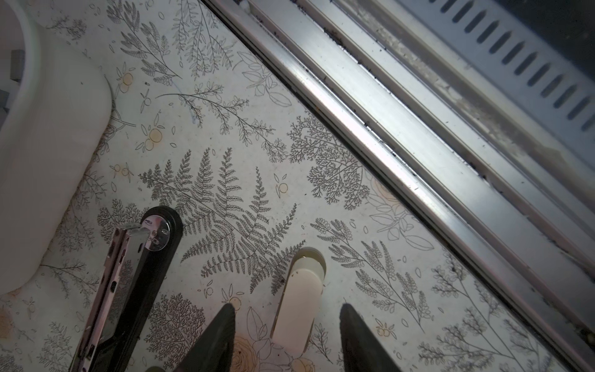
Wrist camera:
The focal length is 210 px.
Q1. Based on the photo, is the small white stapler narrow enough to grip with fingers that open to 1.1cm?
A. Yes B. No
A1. B

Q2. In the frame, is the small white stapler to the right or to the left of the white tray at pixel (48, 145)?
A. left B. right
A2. B

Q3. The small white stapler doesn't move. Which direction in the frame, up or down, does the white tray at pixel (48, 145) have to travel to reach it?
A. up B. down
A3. B

